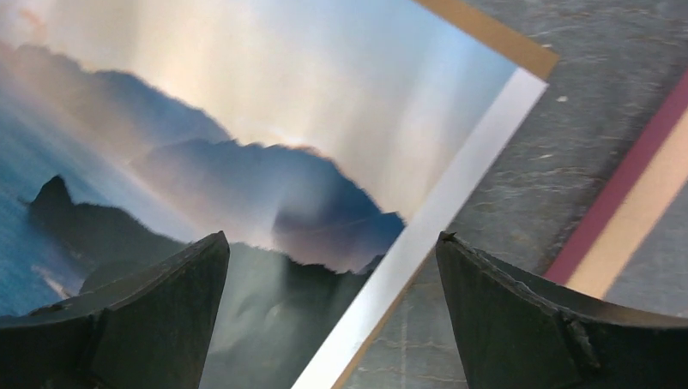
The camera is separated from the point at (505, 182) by 17.8 cm.
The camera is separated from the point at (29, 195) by 20.5 cm.
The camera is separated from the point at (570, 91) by 17.3 cm.
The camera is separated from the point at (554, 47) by 17.4 cm.
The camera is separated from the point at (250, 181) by 19.1 cm.
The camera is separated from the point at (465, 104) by 17.8 cm.
